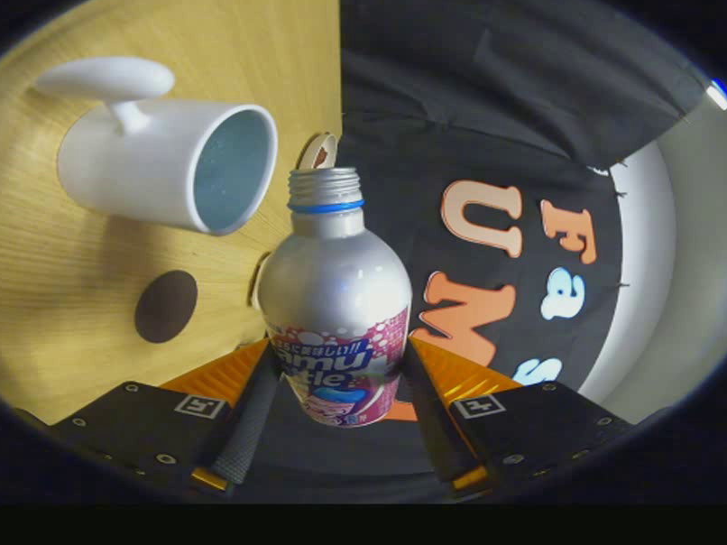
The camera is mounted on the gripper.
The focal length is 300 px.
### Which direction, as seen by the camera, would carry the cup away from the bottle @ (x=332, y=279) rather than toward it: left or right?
left

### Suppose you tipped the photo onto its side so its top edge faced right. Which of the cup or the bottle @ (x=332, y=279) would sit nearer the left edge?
the bottle

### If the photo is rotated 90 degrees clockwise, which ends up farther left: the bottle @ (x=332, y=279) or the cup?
the bottle

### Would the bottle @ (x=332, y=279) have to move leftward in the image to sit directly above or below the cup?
yes

